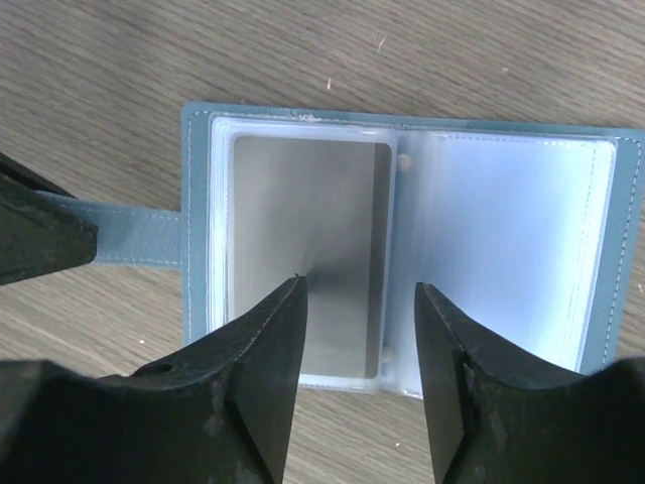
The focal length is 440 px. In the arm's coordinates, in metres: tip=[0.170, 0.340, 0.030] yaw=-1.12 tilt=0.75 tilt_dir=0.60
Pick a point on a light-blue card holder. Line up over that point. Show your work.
Light-blue card holder: pixel (376, 202)
Going straight down, the gripper lands at: (360, 286)
Gap right in the picture ≈ 0.005 m
Gap up in the picture ≈ 0.031 m
Picture right, in the arm's axes = (cos(yaw), sin(yaw)) = (cos(-1.12), sin(-1.12)) = (0.436, -0.900)
Picture up, in the arm's axes = (-sin(yaw), cos(yaw)) = (0.900, 0.436)
Move = gap right × picture right + gap up × picture up = 0.005 × (0.436, -0.900) + 0.031 × (0.900, 0.436) = (0.030, 0.009) m
New position = tip + move = (0.170, 0.340) + (0.030, 0.009) = (0.200, 0.349) m
Length of the move = √(0.030² + 0.009²) = 0.031 m
Already lined up (within 0.02 m)? 0.031 ≥ 0.02, so no
